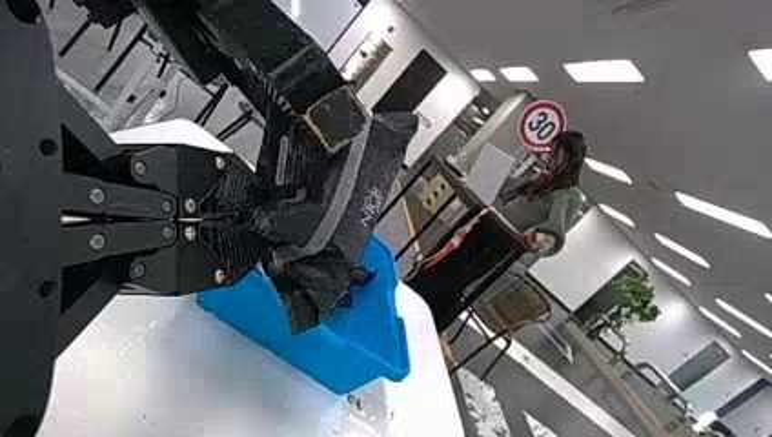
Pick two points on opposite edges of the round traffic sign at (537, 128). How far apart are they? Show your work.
True size ≈ 43.9 cm
Endpoints: (525, 145), (556, 104)
Apparent size = sqrt((556 - 525)^2 + (145 - 104)^2) = 51 px
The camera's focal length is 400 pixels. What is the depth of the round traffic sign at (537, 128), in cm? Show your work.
Distance from the camera = focal length * true size / apparent size = 400 * 43.9 / 51 = 344.3 cm
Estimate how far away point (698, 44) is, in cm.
280.7
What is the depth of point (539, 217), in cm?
203.9
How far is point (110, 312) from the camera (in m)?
0.306
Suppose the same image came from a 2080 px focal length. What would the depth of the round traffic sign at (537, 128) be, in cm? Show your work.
Distance from the camera = focal length * true size / apparent size = 2080 * 43.9 / 51 = 1790.4 cm
